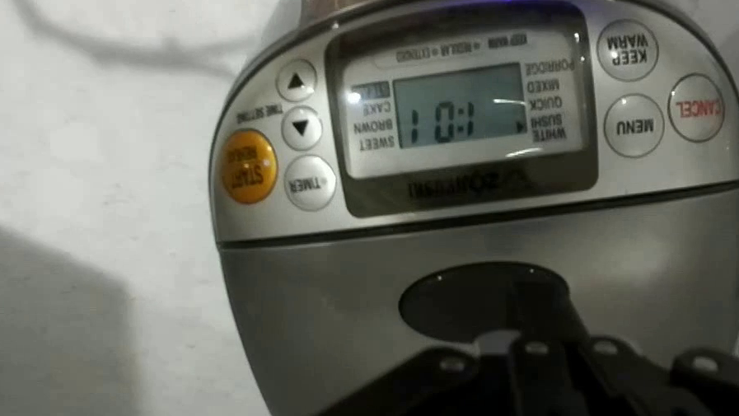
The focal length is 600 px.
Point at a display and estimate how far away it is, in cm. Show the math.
Pixel: (461, 105)
Opposite edges: (396, 114), (524, 97)
Size in pixels = sqrt((524 - 396)**2 + (114 - 97)**2) = 129 px
Real size ~ 4.5 cm
Distance from the camera = focal length * real size / size in pixels = 600 * 4.5 / 129 = 20.9 cm
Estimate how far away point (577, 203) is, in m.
0.212
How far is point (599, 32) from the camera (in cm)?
20.6
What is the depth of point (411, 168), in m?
0.214
